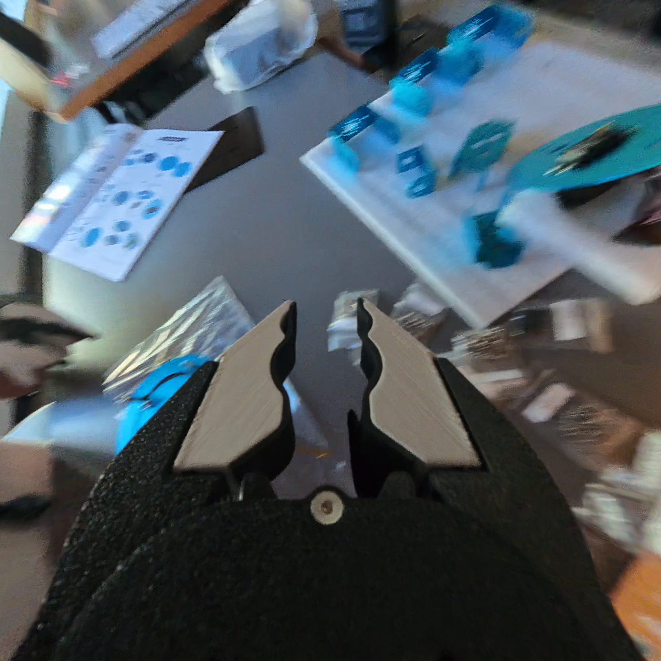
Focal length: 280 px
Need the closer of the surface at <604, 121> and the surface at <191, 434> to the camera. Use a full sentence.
Of the surface at <604, 121> and the surface at <191, 434>, the shallower in depth is the surface at <191, 434>.
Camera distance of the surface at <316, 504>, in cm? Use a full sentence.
The distance between the lens and the surface at <316, 504> is 5.2 centimetres.
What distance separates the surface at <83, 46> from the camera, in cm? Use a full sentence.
The range from the camera to the surface at <83, 46> is 91.3 centimetres.
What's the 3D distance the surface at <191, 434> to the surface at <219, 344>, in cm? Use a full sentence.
The surface at <191, 434> and the surface at <219, 344> sit about 24.6 centimetres from each other.
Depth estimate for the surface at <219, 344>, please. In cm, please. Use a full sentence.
The z-distance from the camera to the surface at <219, 344> is 29.9 centimetres.
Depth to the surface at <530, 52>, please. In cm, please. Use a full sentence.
The surface at <530, 52> appears at a camera distance of 30.8 centimetres.
